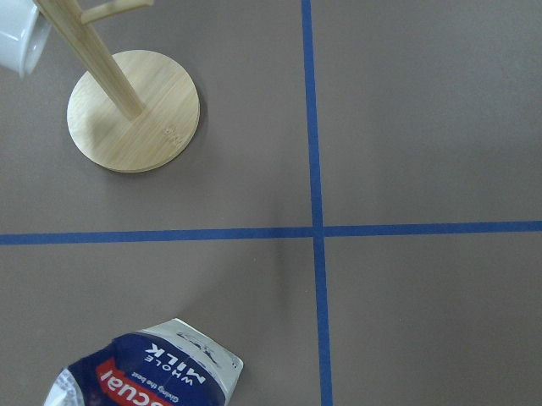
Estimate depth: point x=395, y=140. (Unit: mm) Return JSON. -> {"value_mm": 393}
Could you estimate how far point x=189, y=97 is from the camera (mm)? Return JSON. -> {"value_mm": 390}
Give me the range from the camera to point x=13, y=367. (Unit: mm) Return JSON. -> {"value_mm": 348}
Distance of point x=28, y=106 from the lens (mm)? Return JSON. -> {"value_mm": 402}
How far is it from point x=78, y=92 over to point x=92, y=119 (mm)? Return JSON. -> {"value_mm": 34}
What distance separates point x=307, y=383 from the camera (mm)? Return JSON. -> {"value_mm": 345}
